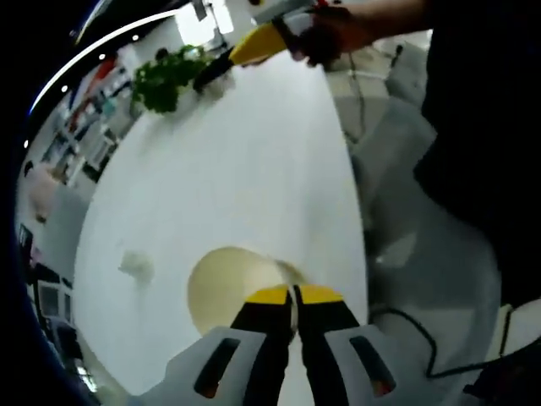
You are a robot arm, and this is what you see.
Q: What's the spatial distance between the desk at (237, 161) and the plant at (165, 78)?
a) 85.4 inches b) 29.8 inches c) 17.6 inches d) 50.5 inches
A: c
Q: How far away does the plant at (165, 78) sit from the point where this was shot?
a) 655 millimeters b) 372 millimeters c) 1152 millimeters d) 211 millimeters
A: b
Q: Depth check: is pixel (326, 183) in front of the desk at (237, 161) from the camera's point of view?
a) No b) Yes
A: b
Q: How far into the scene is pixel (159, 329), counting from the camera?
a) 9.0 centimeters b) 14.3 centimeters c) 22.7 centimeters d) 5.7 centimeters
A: c
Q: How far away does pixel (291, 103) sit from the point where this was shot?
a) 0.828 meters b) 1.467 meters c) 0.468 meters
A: c
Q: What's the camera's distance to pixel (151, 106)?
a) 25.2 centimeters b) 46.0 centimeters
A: b
